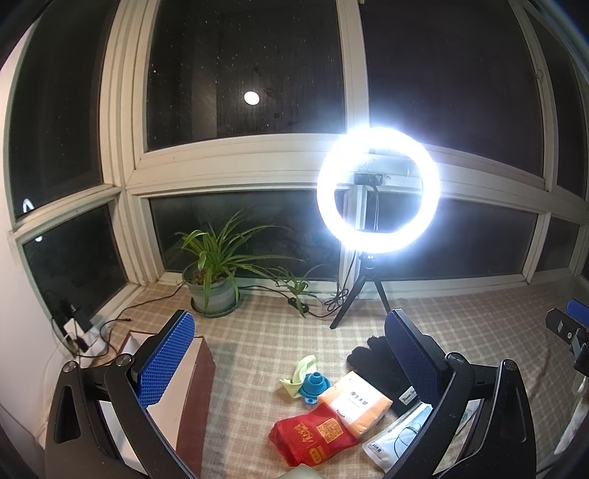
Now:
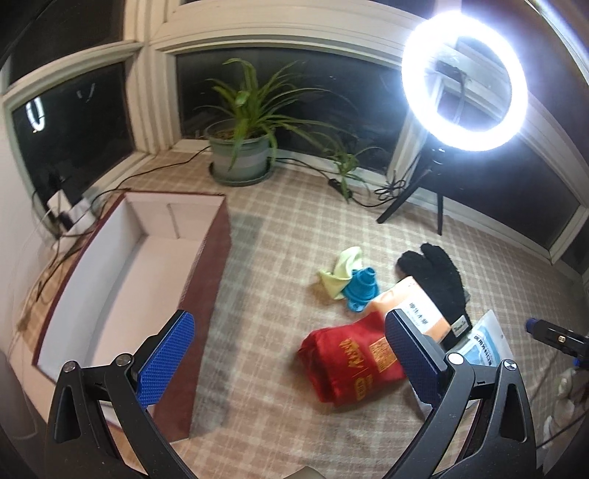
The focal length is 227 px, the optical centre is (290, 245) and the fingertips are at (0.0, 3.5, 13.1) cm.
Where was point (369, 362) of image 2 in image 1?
[317, 437]
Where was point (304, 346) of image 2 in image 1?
[272, 431]
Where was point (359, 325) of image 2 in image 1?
[312, 413]
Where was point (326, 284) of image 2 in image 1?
[287, 388]
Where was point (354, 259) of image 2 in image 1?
[307, 366]
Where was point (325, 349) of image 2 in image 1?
[285, 432]
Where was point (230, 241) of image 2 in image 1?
[214, 364]
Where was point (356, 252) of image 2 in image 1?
[310, 360]
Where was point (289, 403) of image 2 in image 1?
[267, 469]
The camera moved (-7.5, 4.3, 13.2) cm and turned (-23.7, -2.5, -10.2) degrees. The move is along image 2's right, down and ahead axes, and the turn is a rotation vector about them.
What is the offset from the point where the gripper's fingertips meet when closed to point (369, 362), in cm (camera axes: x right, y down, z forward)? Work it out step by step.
Match in image 1: (317, 437)
Lens distortion: too large to triangulate
Depth ≈ 21.5 cm
Right of the camera ≈ 8.7 cm
Down from the camera ≈ 12.9 cm
From the fingertips = (right, down, depth) − fingertips = (8.7, 12.9, 21.5) − (0.0, 3.5, 13.1) = (8.7, 9.4, 8.4) cm
Is that point where the fingertips would close? no
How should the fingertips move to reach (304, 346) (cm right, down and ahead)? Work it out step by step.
Match in image 1: (272, 431)
Lens distortion: too large to triangulate
Depth ≈ 24.8 cm
Right of the camera ≈ 1.6 cm
Down from the camera ≈ 11.9 cm
From the fingertips = (right, down, depth) − fingertips = (1.6, 11.9, 24.8) − (0.0, 3.5, 13.1) = (1.6, 8.4, 11.7) cm
Is that point where the fingertips would close? no
